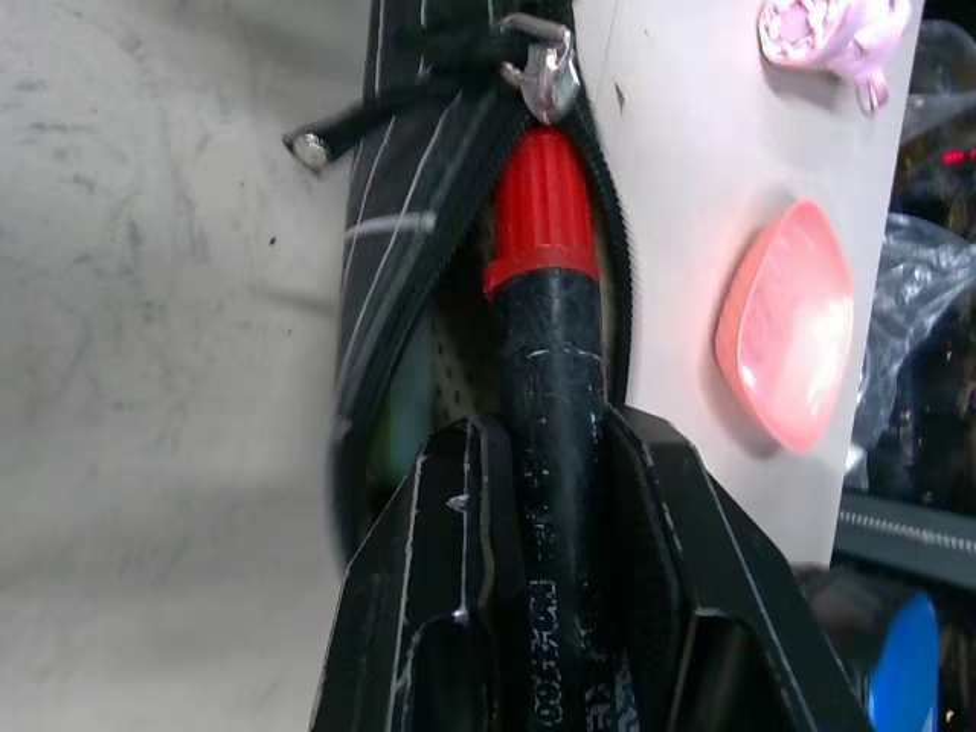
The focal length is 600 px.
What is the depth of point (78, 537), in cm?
15.7
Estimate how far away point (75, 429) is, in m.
0.155
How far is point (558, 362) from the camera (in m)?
0.089
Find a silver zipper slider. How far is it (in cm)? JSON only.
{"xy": [551, 84], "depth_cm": 9.6}
